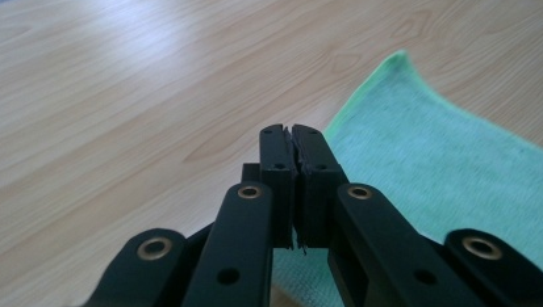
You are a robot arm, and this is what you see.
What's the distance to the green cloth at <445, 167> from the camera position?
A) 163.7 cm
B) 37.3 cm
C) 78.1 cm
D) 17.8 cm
D
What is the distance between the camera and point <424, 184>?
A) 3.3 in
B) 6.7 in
B
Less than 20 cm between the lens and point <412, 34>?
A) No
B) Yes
A
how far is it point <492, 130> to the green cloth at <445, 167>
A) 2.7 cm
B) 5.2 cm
B
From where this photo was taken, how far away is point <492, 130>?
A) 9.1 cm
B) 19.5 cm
B
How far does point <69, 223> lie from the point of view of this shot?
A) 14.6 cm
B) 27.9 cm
A
